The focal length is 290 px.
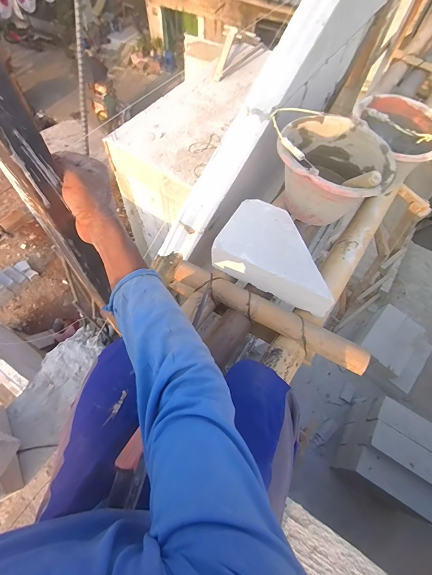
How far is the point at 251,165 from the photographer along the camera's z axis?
0.928 metres

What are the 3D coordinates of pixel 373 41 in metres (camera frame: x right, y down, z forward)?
(0.836, -1.311, 1.557)

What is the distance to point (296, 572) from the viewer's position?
0.547ft

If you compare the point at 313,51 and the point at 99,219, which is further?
the point at 313,51

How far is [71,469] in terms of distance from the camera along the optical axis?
443mm

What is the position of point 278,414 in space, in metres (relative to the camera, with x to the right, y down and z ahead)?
(0.108, 0.221, 0.508)

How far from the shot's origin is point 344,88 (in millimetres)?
1801

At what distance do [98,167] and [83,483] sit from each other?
433 mm

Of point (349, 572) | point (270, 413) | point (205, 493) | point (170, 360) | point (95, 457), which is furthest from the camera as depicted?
point (349, 572)

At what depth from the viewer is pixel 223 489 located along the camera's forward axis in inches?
8.01

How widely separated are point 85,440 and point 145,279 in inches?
12.00

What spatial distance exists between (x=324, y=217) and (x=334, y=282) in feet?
0.622

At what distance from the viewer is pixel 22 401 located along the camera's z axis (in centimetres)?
72.4

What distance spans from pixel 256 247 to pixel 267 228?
6.3 centimetres

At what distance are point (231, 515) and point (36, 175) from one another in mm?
341

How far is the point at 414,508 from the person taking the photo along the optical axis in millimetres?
1884

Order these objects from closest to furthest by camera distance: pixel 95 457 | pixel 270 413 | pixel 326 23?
pixel 95 457, pixel 270 413, pixel 326 23

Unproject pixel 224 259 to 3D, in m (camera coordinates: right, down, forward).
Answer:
(0.022, -0.071, 0.748)

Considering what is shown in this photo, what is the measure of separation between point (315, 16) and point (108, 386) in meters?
1.106

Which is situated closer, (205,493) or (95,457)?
(205,493)

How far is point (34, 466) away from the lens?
2.220 feet

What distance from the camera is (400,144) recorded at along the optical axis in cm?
87.2

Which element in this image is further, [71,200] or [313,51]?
[313,51]
